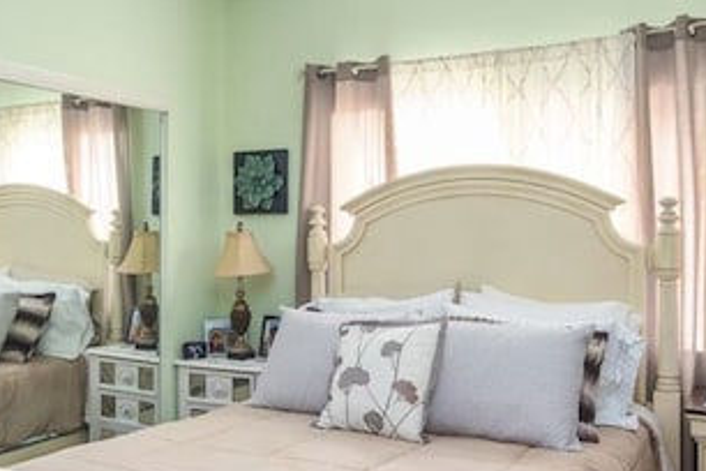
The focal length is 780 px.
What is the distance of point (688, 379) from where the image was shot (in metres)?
2.99

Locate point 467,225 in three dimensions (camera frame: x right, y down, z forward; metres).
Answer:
(0.48, -0.04, 3.33)

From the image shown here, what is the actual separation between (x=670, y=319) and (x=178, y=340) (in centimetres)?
224

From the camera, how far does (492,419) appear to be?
242cm

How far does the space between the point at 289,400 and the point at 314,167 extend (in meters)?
1.34

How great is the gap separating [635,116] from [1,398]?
2698mm

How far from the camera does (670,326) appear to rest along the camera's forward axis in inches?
115

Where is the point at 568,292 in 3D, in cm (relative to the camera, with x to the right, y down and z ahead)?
(85, 23, 313)

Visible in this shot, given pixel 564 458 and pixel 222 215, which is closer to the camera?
pixel 564 458

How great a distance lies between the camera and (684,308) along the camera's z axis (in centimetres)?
301

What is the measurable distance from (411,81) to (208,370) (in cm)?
162

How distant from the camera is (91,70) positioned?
3.36 metres

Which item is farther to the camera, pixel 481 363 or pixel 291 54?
pixel 291 54

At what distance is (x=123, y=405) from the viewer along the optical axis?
3.47 m

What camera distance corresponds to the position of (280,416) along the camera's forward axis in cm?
273

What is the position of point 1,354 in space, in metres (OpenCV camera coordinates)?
(-1.38, 0.47, 2.99)

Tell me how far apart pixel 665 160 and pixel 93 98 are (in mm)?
2358

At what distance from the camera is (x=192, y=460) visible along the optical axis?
2.17 metres

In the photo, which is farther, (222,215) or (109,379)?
(222,215)

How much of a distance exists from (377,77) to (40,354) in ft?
6.26

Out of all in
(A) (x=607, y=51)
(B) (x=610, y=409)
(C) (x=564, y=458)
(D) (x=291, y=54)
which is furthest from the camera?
(D) (x=291, y=54)

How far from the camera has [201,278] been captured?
13.1ft

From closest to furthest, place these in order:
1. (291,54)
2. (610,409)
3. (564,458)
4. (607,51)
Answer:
(564,458)
(610,409)
(607,51)
(291,54)
